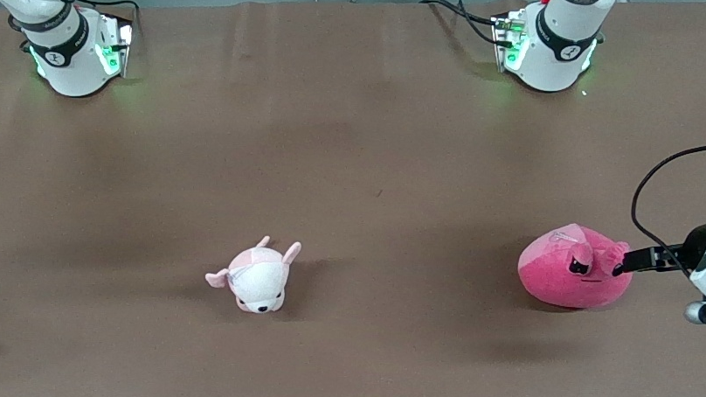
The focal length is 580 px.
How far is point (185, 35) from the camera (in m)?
1.35
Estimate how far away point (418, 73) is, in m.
1.30
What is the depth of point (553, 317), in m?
1.10
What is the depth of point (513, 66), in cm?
128.5
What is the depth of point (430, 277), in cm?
112.6
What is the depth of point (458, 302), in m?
1.11
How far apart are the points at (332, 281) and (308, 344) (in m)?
0.14
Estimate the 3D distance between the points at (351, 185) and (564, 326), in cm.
50.0
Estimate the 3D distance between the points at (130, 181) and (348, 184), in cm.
45.8
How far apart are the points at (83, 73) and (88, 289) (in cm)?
47.8
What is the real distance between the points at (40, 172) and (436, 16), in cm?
96.5
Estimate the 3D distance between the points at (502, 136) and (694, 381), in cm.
59.6
